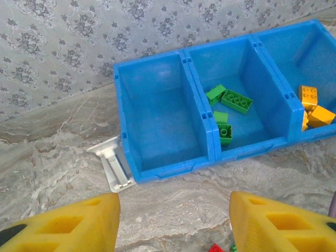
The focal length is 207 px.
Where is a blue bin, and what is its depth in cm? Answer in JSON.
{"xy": [173, 169], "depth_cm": 37.9}
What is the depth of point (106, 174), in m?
0.433
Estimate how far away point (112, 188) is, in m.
0.418
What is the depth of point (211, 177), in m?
0.420
